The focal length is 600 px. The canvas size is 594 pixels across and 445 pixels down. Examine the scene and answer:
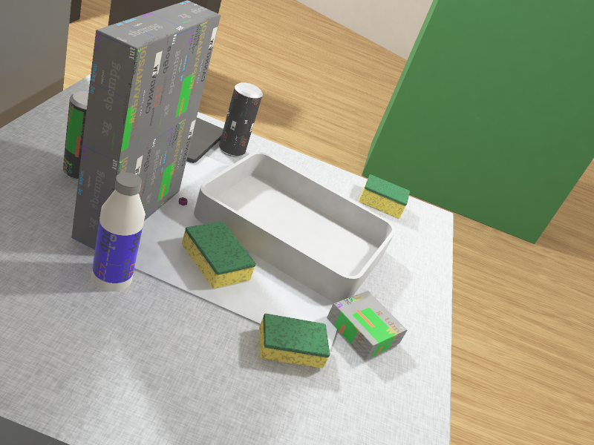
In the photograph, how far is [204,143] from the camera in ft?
3.743

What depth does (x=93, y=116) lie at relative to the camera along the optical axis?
28.68 inches

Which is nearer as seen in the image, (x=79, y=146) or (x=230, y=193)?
(x=79, y=146)

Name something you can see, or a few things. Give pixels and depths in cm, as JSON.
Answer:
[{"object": "sponge", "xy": [384, 196], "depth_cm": 114.4}, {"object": "box", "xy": [366, 324], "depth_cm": 84.0}, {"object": "bottle", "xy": [119, 235], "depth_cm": 73.6}]

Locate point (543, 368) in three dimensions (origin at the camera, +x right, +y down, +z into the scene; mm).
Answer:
(778, 462, 1898)

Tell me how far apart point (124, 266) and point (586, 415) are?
5.155 ft

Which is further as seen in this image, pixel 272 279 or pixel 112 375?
pixel 272 279

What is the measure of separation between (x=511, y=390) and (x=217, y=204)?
4.100 ft

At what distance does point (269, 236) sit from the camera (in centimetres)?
90.8

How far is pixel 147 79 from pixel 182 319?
307mm

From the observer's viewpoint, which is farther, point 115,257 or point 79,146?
point 79,146

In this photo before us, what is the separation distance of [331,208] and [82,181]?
1.470 feet

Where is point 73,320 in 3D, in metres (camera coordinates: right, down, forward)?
(-0.273, 0.120, 0.734)

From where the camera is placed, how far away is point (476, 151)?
2.375 m

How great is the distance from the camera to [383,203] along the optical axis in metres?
1.152

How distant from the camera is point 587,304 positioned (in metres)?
2.282

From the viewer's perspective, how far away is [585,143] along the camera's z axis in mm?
2263

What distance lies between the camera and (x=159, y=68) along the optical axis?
0.735 metres
